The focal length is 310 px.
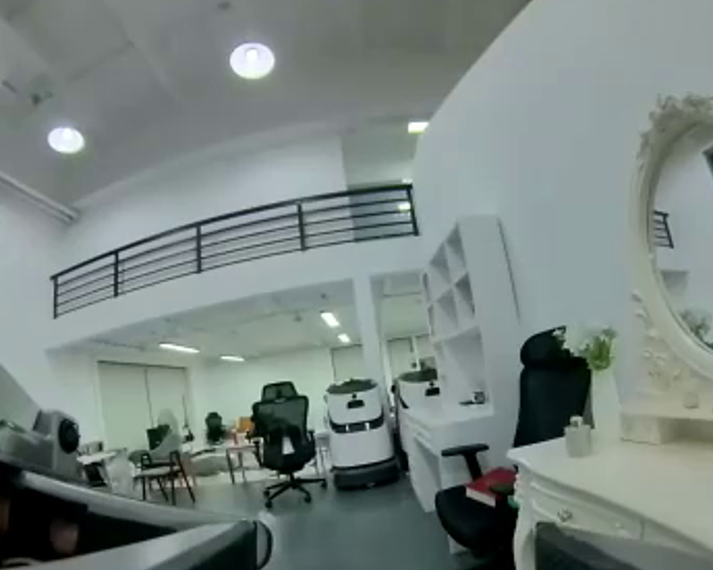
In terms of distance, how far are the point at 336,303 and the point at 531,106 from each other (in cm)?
373.3

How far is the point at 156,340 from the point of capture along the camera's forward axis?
505.2 cm

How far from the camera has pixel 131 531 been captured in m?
0.074

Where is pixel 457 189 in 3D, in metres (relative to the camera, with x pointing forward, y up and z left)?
(2.535, 0.801, -0.794)

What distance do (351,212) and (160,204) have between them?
3021 millimetres

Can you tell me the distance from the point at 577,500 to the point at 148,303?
5.073m

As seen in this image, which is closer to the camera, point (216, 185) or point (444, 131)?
point (444, 131)

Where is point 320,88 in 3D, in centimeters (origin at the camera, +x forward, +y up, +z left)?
(426.8, 272.9, 52.5)

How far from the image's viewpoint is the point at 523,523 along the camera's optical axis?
2.110ft

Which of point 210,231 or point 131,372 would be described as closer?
point 210,231

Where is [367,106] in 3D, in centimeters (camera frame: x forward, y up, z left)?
(454.8, 260.8, -12.3)

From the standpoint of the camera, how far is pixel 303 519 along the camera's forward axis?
6.614ft

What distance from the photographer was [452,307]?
2179 mm

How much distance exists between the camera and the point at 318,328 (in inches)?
209.45

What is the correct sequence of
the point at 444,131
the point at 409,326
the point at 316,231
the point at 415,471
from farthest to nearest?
the point at 409,326 > the point at 316,231 > the point at 444,131 > the point at 415,471

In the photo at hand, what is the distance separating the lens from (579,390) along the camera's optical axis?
948 millimetres

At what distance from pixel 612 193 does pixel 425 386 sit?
2.360 metres

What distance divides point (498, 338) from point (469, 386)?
0.705 m

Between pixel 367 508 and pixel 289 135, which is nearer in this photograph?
pixel 367 508

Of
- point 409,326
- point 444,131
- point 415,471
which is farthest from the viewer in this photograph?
point 409,326

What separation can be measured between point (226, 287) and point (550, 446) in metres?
4.119

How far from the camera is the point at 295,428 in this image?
8.642 feet

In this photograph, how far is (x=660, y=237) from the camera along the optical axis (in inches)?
25.98
